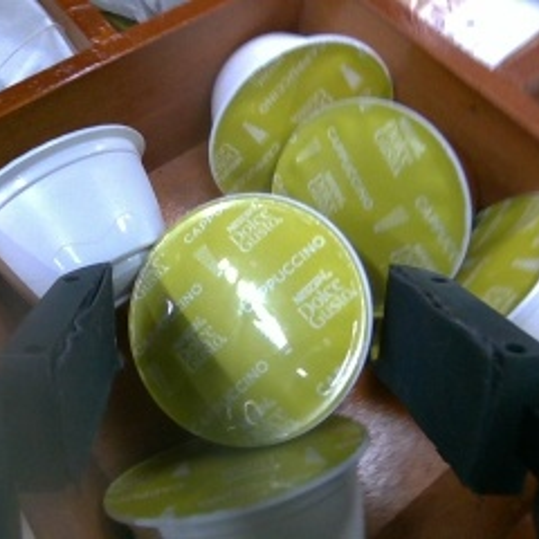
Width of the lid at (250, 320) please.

0.052 meters

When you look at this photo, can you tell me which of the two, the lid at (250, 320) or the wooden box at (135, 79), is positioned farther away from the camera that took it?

The wooden box

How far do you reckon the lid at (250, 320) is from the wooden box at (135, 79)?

0.071 meters

